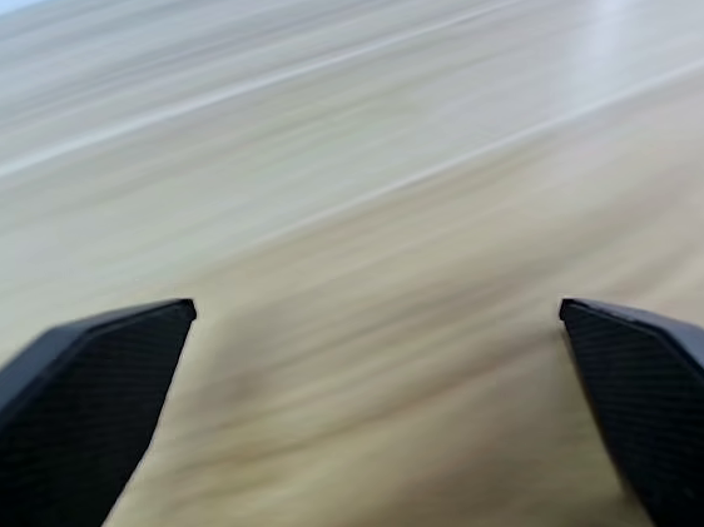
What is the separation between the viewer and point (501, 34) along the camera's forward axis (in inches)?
8.60

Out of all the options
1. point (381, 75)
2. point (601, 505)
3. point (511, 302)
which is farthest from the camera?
point (381, 75)

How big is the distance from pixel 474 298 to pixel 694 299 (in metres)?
0.060

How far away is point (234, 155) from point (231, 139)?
14 mm

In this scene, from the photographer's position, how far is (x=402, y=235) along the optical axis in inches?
5.25

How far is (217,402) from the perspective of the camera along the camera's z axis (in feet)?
0.326

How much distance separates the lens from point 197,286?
126 millimetres

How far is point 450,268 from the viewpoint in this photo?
0.122 m

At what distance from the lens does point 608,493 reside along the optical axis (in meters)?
0.080

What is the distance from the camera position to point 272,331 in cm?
11.3

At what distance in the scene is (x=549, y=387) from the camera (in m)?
0.096

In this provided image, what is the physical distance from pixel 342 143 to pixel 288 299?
0.277 feet

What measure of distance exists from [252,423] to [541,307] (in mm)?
87

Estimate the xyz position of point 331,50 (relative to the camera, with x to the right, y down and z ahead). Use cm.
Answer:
(-1.2, -12.4, 22.8)

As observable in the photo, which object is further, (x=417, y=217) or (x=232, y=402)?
(x=417, y=217)

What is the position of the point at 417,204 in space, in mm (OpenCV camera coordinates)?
(24, -22, 142)

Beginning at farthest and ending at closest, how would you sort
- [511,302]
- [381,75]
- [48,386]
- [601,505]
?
1. [381,75]
2. [511,302]
3. [601,505]
4. [48,386]

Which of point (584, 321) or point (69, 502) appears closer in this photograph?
point (69, 502)

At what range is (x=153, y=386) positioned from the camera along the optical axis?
0.080m

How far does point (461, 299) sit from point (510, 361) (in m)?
0.022

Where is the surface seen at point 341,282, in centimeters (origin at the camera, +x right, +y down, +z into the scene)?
(-0.3, 0.6, 12.3)

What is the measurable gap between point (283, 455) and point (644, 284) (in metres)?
0.112

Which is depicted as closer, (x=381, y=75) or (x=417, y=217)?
(x=417, y=217)
